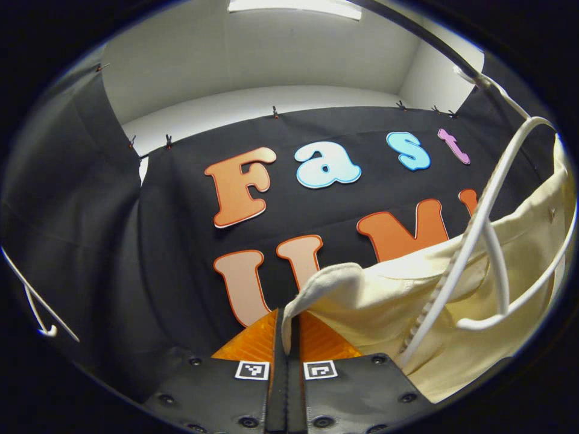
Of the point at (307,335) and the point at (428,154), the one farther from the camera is the point at (428,154).
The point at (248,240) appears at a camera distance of 22.2 in.
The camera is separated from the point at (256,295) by 19.2 in.
